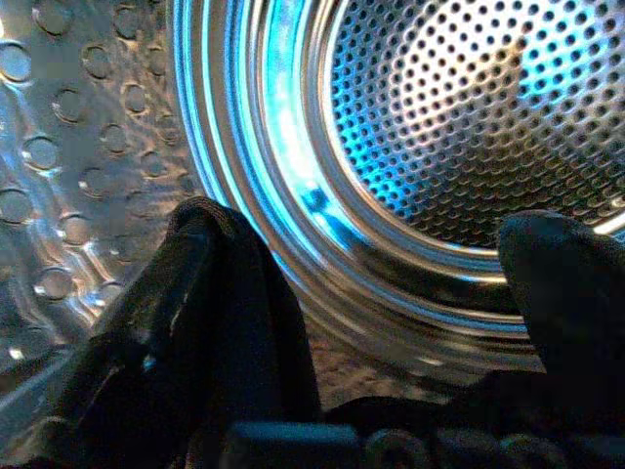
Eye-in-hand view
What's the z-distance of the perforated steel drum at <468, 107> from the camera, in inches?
14.7
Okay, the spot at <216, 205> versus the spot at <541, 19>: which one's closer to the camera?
spot at <216, 205>
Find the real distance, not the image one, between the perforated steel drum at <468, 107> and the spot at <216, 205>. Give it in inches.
13.5
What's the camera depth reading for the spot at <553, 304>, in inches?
3.2
